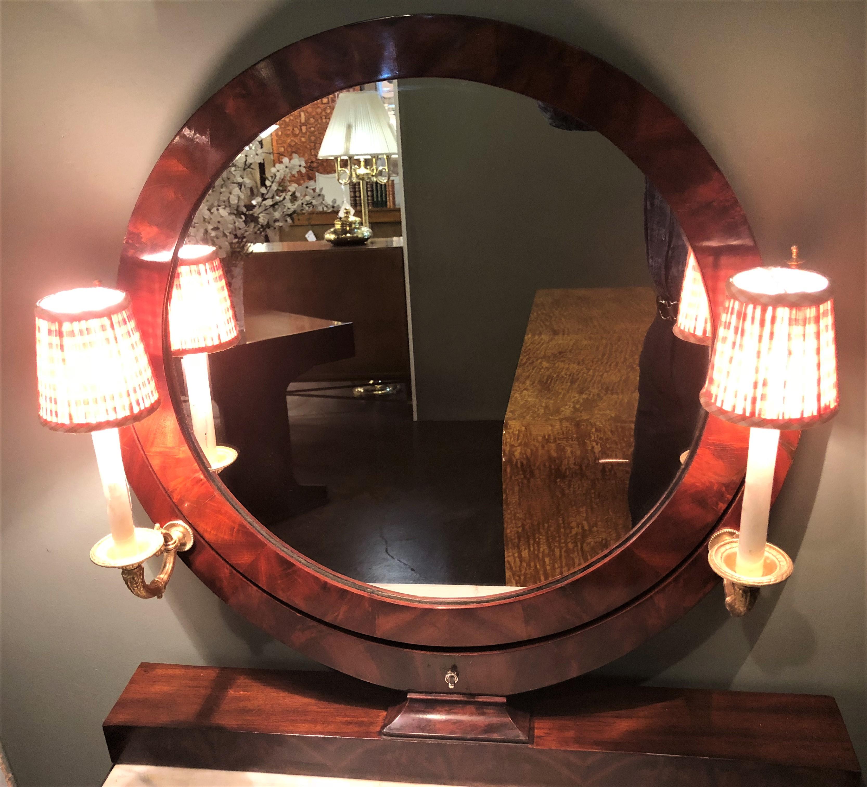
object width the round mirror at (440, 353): 691mm
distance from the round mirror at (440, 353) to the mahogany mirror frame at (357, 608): 288mm
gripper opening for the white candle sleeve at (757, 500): 24mm
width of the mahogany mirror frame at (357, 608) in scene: 688mm
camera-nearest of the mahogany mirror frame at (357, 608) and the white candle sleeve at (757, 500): the white candle sleeve
